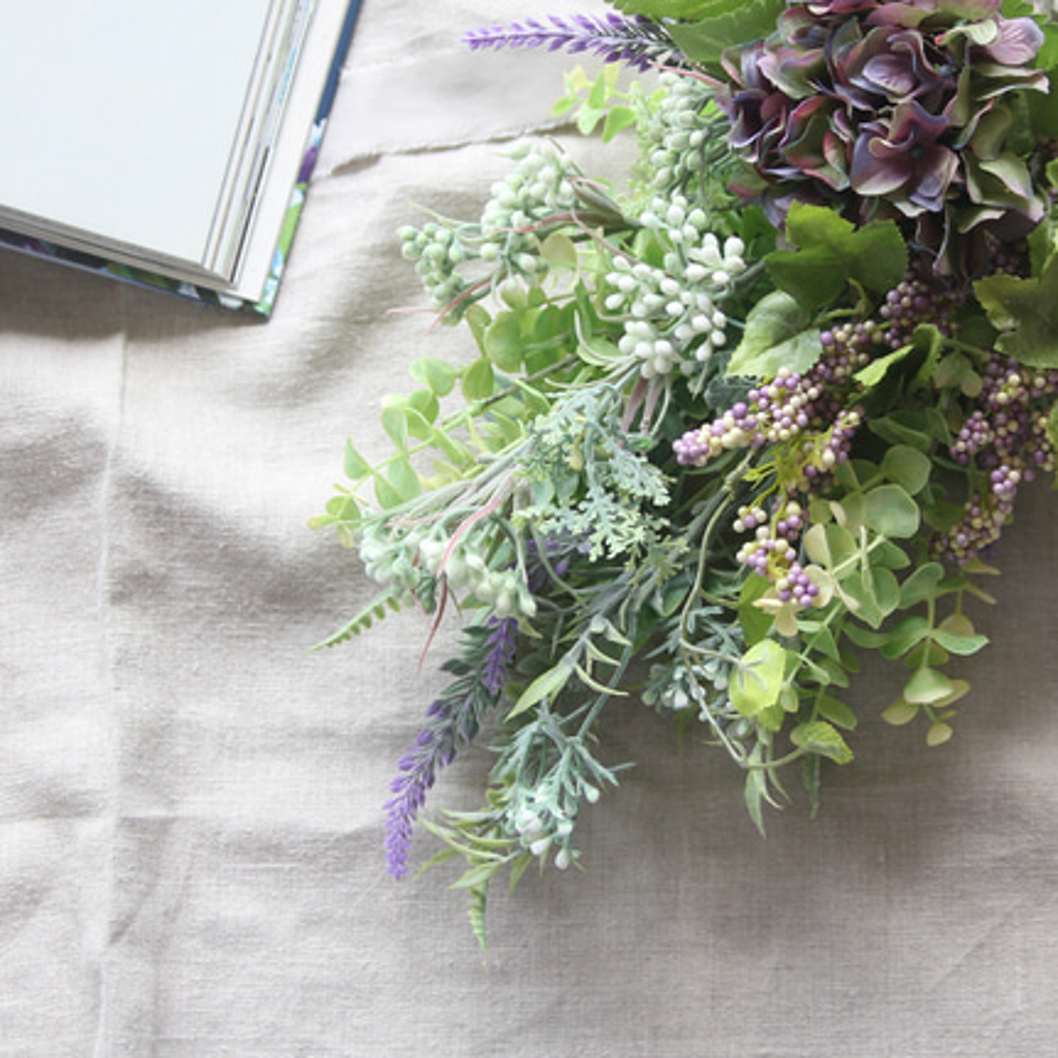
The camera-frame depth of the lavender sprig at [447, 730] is 24.9 inches.
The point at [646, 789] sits 26.8 inches from the camera.
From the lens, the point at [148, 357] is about 27.9 inches away.
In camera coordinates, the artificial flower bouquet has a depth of 22.7 inches.
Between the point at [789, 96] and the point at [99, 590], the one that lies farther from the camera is the point at [99, 590].
